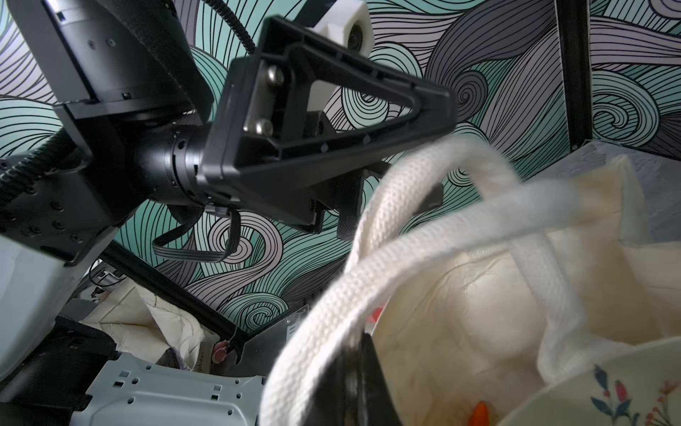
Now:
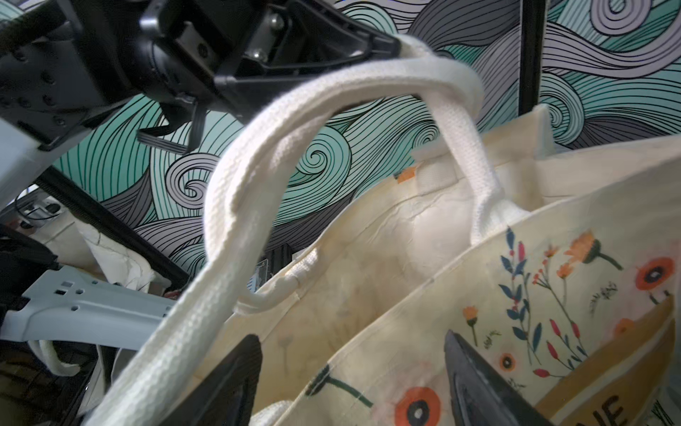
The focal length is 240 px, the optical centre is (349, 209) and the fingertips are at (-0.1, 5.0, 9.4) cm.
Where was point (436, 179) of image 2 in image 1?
[489, 246]
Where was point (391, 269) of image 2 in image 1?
[446, 345]
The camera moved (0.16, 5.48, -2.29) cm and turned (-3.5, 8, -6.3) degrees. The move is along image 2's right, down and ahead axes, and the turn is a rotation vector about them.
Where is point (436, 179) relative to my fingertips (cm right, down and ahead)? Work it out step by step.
Same point in image 1: (489, 246)
Lens distortion: small
Corrected for the turn = (489, 246) rotated by (3.5, -8, 6.3) degrees = (443, 241)
Parallax in y = 241 - 179 = 62 px
Pixels from centre = 241 - 209 = 32 px
Depth = (focal length * move down - pixels from centre * move ahead) / parallax = (240 * 5.48 - 32 * (-2.29)) / 62 = (1315.2 - (-73.28)) / 62 = 1388.48 / 62 = 22.4 cm
Right of the camera: about 8.0 cm
Down from the camera: about -2.7 cm
Offset = (right, down, depth) - fingertips = (8.0, -2.7, 22.4) - (-0.1, 5.0, 9.4) = (8.1, -7.7, 13.0) cm
Between the fingers? no
